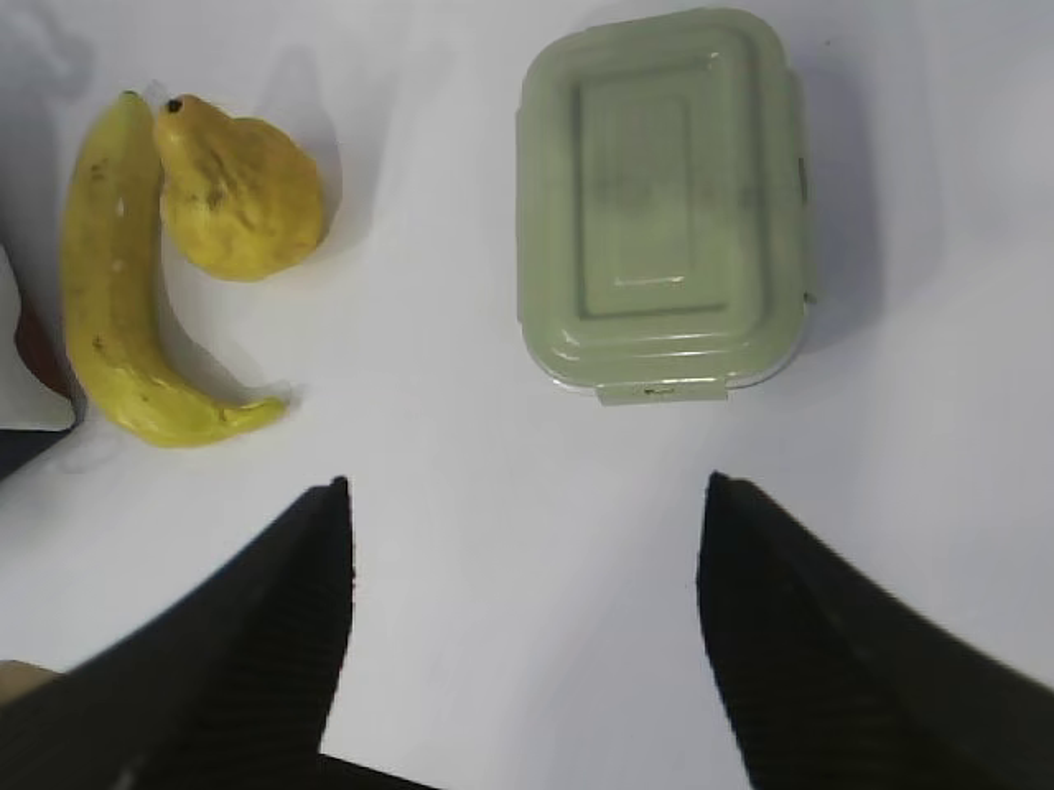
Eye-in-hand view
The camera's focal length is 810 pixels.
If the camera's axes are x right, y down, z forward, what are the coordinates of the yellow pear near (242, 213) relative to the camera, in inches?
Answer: [-4.9, -2.6, 13.8]
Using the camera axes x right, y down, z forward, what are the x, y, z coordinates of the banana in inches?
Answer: [-8.0, -2.7, 15.6]
